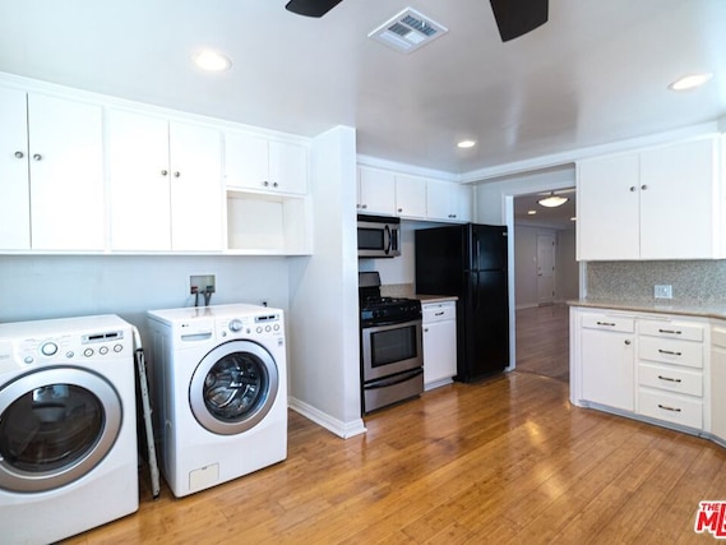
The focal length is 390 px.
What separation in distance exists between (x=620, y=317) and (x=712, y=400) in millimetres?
746

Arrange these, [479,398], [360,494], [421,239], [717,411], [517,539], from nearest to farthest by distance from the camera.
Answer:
[517,539]
[360,494]
[717,411]
[479,398]
[421,239]

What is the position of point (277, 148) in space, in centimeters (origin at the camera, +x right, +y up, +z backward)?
(-66, 95, -298)

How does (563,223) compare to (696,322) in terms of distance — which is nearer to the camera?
(696,322)

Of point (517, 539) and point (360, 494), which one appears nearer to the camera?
point (517, 539)

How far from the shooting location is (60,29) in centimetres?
161

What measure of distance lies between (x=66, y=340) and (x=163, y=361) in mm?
560

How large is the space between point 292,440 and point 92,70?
2.59 metres

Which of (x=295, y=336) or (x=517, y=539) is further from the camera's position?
(x=295, y=336)

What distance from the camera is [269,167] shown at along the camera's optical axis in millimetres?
2939

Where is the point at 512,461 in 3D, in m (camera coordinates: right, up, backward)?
(0.95, -1.20, -2.54)

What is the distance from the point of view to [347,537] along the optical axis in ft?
6.07

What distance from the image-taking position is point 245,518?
1.99 meters

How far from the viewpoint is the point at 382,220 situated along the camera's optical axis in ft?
12.5

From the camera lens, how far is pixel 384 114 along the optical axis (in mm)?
2677

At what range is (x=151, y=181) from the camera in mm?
2431

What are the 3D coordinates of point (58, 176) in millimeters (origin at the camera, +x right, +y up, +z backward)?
(-1712, 537, -2133)

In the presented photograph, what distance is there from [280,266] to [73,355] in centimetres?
181

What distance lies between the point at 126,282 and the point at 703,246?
4177mm

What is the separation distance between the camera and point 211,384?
92.6 inches

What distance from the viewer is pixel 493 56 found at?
1.96 metres

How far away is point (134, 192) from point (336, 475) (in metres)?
2.14

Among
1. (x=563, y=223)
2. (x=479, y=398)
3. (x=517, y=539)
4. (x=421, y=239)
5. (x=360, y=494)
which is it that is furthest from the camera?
(x=563, y=223)
